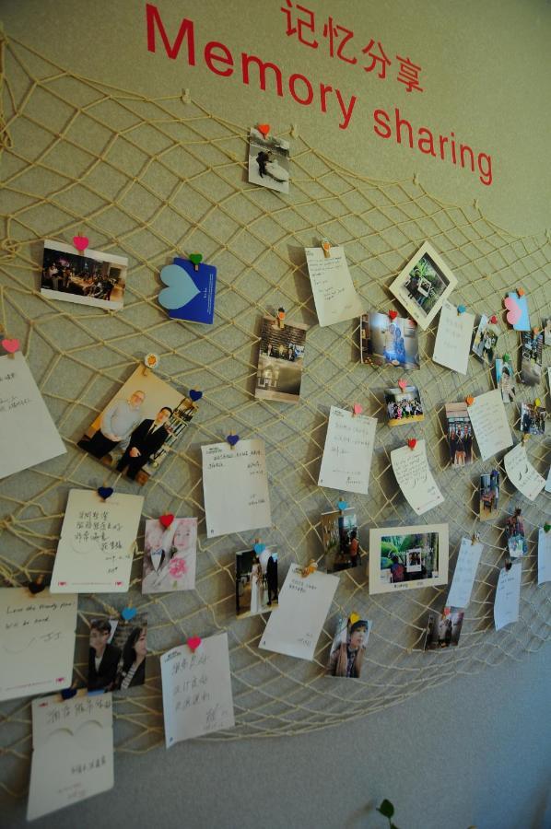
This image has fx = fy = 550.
Please, the length of the note with black ink at <196, 690> (inches)?
5.8 inches
Tell me the width of the photograph at <138, 426> in the real world. (Unit: inches)
4.2 inches
Estimate depth: the note with black ink at <196, 690>. (Unit: inches)
31.2 inches
Give me the width of the note with black ink at <196, 690>, please. (Unit: inches)
4.0 inches
Quick check: width of the white note card at <70, 751> (inches)?
4.2 inches
Determine the length of the white note card at <70, 751>. (Unit: inches)
6.5 inches
What's the range from the camera to the photograph at <138, 426> (inches)?
29.8 inches
